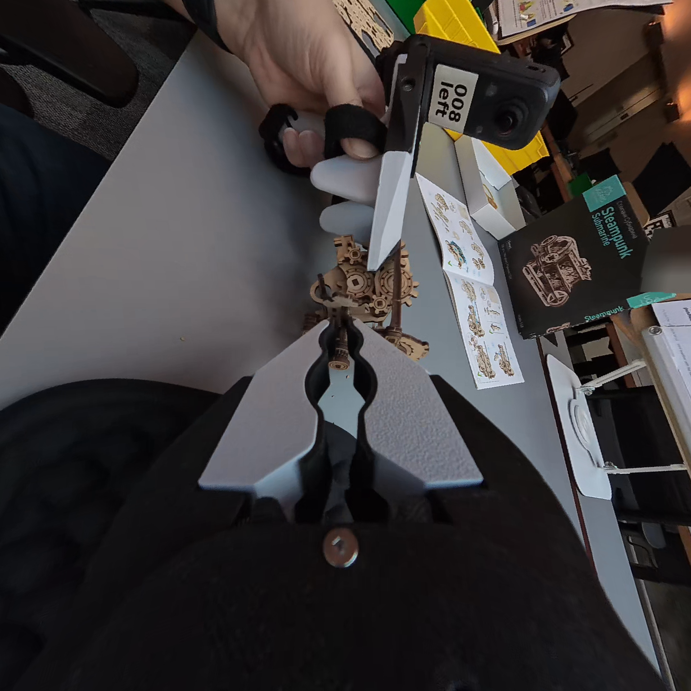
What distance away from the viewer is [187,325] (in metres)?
0.157

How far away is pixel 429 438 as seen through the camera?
74 mm

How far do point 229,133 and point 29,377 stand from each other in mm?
202

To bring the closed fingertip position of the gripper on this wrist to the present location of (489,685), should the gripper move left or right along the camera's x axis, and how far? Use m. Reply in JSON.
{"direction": "right", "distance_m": 0.020}

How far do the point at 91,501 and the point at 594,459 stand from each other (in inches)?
25.58

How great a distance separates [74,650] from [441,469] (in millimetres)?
68

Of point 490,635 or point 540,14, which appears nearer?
point 490,635

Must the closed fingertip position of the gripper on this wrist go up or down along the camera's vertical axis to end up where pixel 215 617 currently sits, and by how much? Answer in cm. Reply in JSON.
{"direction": "down", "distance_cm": 5.3}

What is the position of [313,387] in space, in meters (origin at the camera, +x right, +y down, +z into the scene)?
(-0.011, 0.014, 0.099)

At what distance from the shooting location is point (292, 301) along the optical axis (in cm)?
20.5

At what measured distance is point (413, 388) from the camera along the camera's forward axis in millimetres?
91

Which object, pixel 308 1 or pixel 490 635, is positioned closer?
pixel 490 635

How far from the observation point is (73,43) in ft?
0.876

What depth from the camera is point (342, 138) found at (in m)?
0.169

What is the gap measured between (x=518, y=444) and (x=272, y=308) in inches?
13.19

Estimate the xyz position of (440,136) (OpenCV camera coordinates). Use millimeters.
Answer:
(169, -371, 516)

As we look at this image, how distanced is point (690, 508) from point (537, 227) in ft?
3.766

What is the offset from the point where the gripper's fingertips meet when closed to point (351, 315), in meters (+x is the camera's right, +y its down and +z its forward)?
(0.005, -0.004, 0.013)

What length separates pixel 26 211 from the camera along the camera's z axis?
0.789 feet

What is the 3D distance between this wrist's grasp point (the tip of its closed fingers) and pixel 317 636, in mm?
125

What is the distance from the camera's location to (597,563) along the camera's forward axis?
1.275 ft

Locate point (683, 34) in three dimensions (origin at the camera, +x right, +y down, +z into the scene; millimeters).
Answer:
(4738, -4355, 4058)

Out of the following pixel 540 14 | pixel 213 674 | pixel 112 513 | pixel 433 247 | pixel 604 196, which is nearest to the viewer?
pixel 213 674

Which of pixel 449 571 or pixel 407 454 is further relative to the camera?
pixel 407 454

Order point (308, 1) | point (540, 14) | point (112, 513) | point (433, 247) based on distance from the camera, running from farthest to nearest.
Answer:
point (540, 14), point (433, 247), point (308, 1), point (112, 513)

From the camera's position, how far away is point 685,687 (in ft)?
8.788

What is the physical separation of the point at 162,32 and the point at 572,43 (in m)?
5.237
